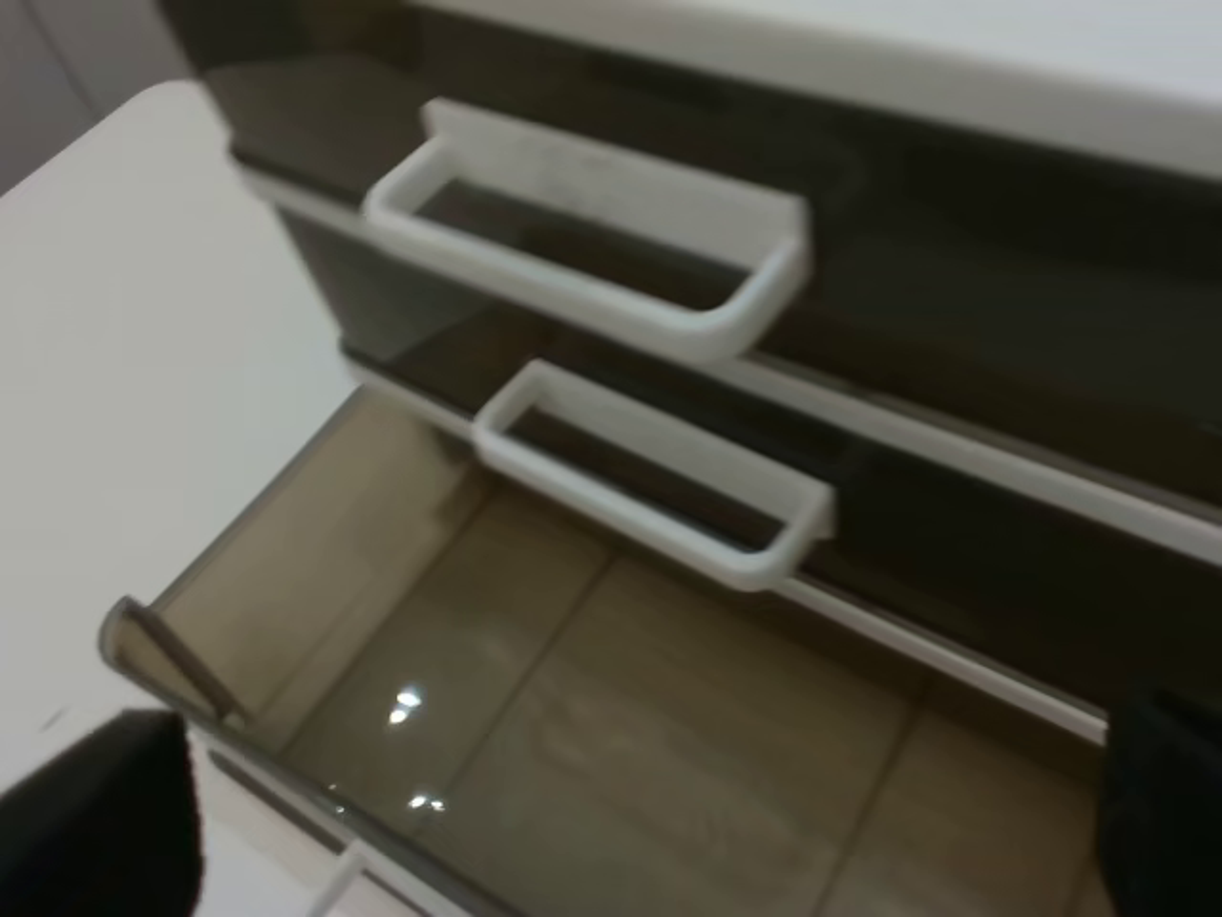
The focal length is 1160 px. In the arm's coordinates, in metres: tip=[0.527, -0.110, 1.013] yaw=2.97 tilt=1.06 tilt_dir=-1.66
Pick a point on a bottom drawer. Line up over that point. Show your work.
Bottom drawer: at (575, 726)
Spot straight below the gripper: below the picture
Error right in the picture ≈ -0.050 m
Error up in the picture ≈ 0.142 m
Picture right, in the arm's axes = (cos(yaw), sin(yaw)) = (cos(2.97), sin(2.97)) = (-0.985, 0.171)
Picture up, in the arm's axes = (-sin(yaw), cos(yaw)) = (-0.171, -0.985)
Move = error right · picture right + error up · picture up = -0.050 · (-0.985, 0.171) + 0.142 · (-0.171, -0.985) = (0.025, -0.148) m
Goal = tip + move = (0.527, -0.110) + (0.025, -0.148) = (0.552, -0.258) m
Distance to move = √(0.025² + (-0.148)²) = 0.150 m
Lined up to begin with (within 0.02 m)? 0.150 ≥ 0.02, so no
